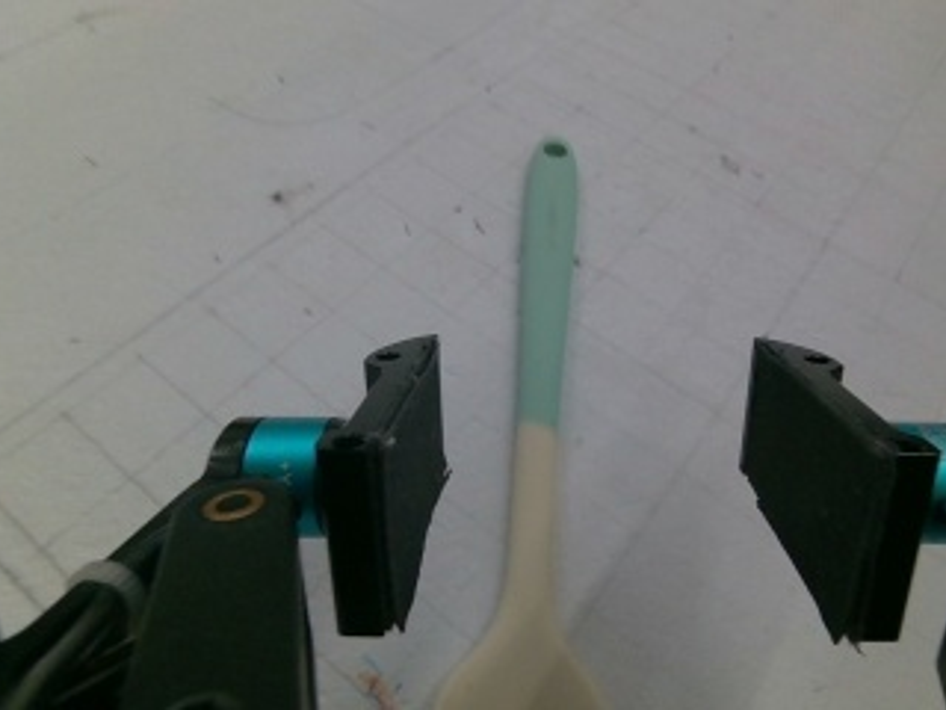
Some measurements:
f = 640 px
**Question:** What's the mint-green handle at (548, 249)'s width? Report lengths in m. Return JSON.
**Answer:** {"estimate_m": 0.013}

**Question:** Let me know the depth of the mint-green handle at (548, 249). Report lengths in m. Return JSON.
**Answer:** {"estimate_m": 0.186}

